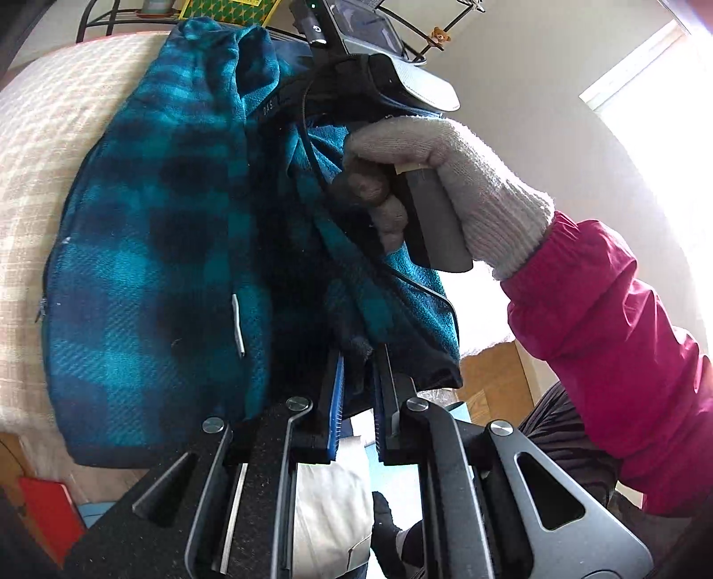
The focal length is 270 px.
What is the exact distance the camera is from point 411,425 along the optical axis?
0.071 metres

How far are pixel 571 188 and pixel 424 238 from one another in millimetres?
1194

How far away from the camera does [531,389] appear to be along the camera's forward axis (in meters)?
0.984

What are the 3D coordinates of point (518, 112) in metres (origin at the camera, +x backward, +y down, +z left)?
(-0.971, -0.824, -0.781)

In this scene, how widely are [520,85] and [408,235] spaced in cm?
147.3

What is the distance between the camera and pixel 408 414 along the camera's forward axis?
0.072m

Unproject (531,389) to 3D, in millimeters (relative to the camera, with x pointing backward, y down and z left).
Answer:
(-984, 483, -782)

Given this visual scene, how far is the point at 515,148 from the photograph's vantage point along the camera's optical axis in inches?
40.33

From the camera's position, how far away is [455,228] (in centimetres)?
12.8

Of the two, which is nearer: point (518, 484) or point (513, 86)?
point (518, 484)

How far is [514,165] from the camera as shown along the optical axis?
1044mm

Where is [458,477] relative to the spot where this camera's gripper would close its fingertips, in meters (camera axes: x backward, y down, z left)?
(0.084, 0.009, -0.023)

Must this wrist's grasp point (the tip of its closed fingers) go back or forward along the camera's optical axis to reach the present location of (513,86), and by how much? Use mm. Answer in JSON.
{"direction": "forward", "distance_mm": 823}

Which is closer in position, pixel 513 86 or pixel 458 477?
pixel 458 477

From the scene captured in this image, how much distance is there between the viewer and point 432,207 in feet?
0.409

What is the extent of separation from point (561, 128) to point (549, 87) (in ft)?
0.809

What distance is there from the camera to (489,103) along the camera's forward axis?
107.8 centimetres

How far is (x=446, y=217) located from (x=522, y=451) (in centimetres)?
10.6

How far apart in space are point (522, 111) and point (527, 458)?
4.805ft

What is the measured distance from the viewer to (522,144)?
0.992m

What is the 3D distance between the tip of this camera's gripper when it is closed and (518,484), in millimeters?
97

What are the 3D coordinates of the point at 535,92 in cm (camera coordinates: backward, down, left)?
(-87.4, -92.0, -86.2)

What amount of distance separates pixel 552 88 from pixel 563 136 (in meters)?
0.275
